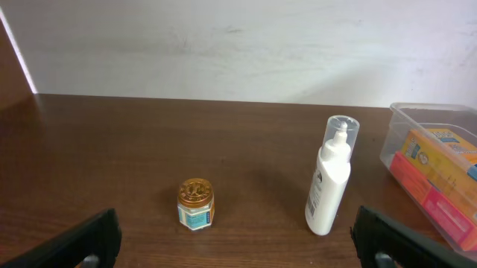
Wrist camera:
need distance the white bottle at [333, 168] to the small gold-lidded jar at [196, 208]
1. 61 millimeters 2. 96 millimeters 3. 151 millimeters
Answer:
3
Estimate the actual length of the small gold-lidded jar.
1. 60 millimeters 2. 31 millimeters 3. 16 millimeters
Answer:
1
Please work out how wide the white bottle is.
1. 47 millimeters 2. 33 millimeters 3. 23 millimeters 4. 16 millimeters
Answer:
2
Would the small gold-lidded jar make it through a 99 millimeters-wide passage?
1. Yes 2. No
Answer:
1
